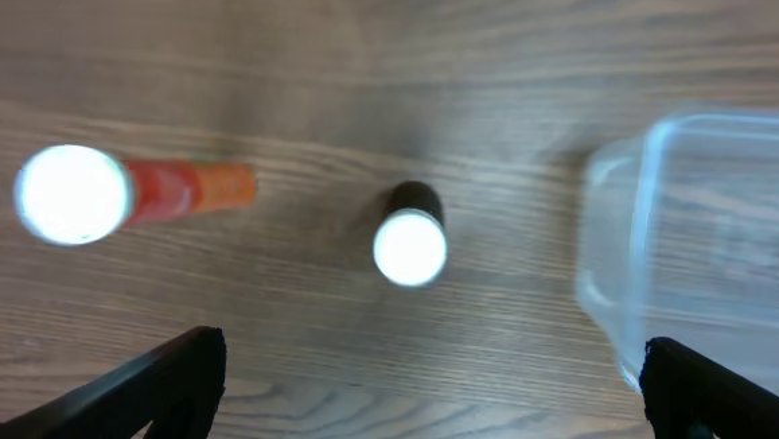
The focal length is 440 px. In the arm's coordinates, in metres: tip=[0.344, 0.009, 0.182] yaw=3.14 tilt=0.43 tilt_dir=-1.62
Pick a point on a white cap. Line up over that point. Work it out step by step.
White cap: pixel (73, 183)
Where the gripper would land: (425, 275)
Gap right in the picture ~ -0.122 m
Gap up in the picture ~ 0.036 m
Picture right, in the arm's axes = (cos(yaw), sin(yaw)) = (cos(3.14), sin(3.14)) = (-1.000, 0.002)
Picture up, in the arm's axes = (-sin(yaw), cos(yaw)) = (-0.002, -1.000)
Move = gap right * picture right + gap up * picture up = -0.122 * (-1.000, 0.002) + 0.036 * (-0.002, -1.000) = (0.122, -0.036) m
Target = tip + move = (0.344, 0.009) + (0.122, -0.036) = (0.466, -0.027) m
Distance to move = sqrt(0.122**2 + (-0.036)**2) = 0.127 m
Lined up before the move (within 0.02 m)? 0.127 >= 0.02, so no
